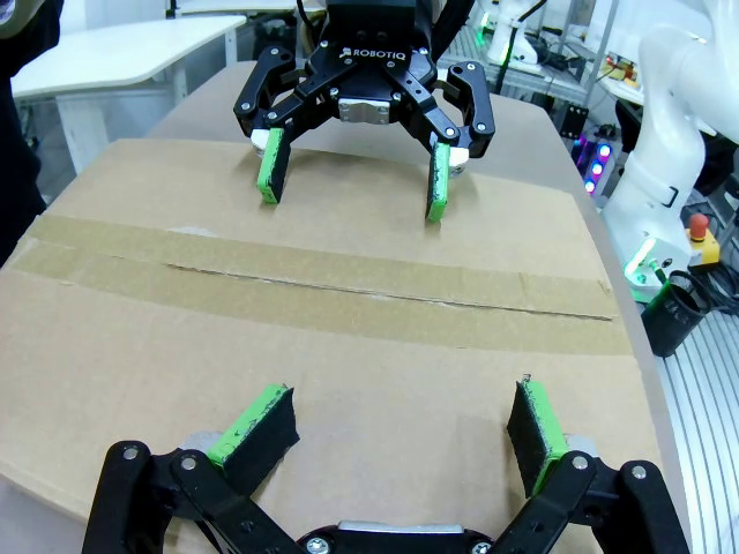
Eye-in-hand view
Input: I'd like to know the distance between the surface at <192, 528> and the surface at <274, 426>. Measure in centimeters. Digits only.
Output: 4.3
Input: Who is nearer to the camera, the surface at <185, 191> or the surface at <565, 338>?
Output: surface at <565, 338>
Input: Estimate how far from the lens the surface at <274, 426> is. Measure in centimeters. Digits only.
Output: 12.3
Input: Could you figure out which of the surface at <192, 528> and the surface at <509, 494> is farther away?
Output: surface at <509, 494>
